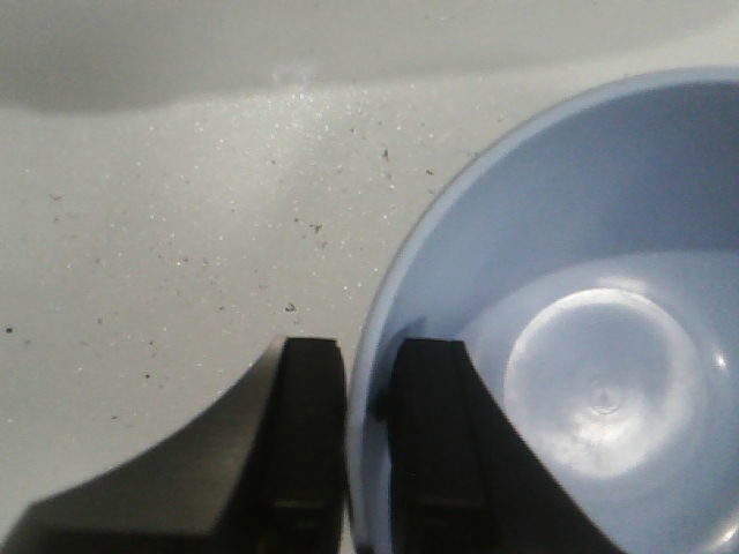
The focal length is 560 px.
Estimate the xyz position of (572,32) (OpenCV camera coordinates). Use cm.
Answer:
(5.6, -6.1, 16.0)

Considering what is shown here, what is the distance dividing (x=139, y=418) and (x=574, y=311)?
119 mm

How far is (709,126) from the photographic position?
114 mm

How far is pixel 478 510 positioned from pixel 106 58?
15.0cm

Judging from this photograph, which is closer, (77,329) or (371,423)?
(371,423)

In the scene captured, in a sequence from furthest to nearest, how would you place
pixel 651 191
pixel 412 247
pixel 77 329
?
pixel 77 329
pixel 651 191
pixel 412 247

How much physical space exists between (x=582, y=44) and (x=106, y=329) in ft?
0.499

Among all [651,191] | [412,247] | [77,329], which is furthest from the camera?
[77,329]

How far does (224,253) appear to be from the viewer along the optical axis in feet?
0.507

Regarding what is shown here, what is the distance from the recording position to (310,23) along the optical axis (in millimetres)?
160

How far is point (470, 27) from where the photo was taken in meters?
0.160

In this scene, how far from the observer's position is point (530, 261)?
0.139m

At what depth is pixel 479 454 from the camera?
0.081 meters

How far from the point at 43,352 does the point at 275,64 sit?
100 millimetres

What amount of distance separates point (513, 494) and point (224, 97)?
0.126m

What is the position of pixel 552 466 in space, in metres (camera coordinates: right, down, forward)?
(0.048, 0.056, 0.149)

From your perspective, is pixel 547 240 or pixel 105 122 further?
pixel 105 122

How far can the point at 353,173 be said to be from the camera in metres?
0.157

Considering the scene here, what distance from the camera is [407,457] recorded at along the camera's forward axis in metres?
0.081

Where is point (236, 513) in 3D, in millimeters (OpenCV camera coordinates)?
(-16, 30, 66)

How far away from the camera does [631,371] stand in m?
0.150

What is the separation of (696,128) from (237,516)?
109 mm

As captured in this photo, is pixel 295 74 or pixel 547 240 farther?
pixel 295 74
